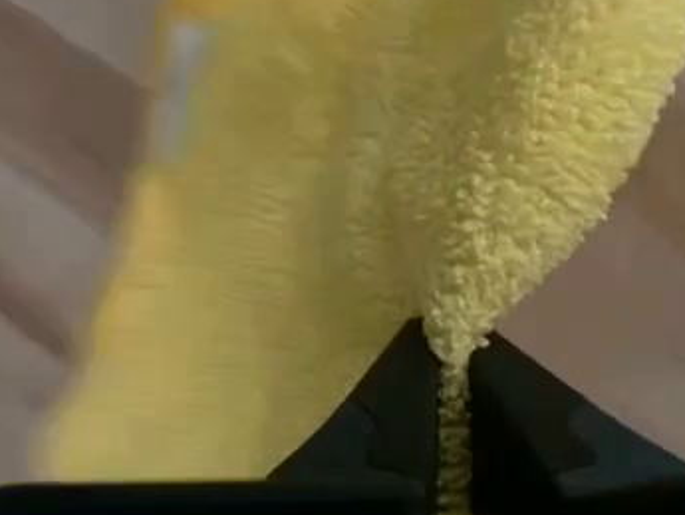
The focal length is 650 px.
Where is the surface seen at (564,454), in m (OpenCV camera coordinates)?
(0.022, 0.019, 0.062)

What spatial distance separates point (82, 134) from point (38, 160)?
0.055 ft

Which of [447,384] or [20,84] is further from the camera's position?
[20,84]

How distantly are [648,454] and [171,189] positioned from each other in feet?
0.497

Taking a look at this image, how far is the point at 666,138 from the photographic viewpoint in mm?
155

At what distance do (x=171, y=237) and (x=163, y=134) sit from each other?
0.029 metres

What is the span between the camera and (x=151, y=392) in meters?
0.193

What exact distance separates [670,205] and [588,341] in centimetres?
4.0

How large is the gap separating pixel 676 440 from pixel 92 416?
166 millimetres

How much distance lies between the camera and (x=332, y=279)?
164 mm

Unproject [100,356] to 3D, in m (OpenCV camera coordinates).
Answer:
(-0.071, 0.029, 0.198)

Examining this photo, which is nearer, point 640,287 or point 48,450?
point 640,287

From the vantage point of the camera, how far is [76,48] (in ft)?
0.626

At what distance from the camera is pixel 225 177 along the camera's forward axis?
0.180 m

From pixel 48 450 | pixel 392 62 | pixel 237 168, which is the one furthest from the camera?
pixel 48 450

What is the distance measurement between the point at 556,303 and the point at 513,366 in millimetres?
89

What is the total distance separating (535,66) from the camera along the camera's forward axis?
0.098 metres

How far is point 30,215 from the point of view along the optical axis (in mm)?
201

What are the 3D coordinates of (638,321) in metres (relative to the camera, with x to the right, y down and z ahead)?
(0.077, 0.016, 0.162)

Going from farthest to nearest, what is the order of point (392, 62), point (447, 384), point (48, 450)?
1. point (48, 450)
2. point (392, 62)
3. point (447, 384)

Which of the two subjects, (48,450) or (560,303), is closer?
(560,303)

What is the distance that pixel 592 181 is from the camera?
9.9 centimetres

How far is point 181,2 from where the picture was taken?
179 mm
